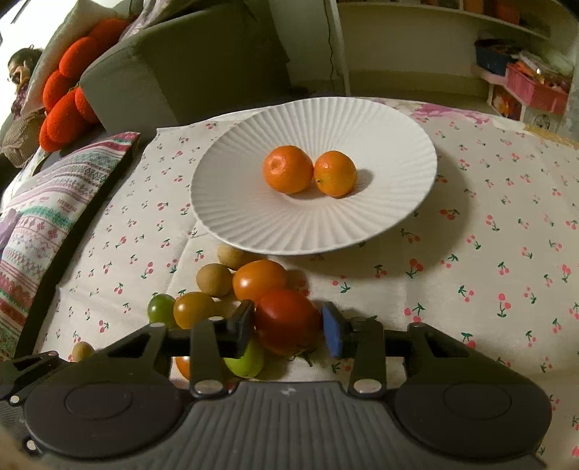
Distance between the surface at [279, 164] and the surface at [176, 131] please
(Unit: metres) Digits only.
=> 0.265
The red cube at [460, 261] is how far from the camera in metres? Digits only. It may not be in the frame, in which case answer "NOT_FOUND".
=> NOT_FOUND
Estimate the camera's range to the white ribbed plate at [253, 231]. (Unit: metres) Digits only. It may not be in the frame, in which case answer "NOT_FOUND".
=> 0.182
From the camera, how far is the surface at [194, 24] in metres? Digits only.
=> 0.351
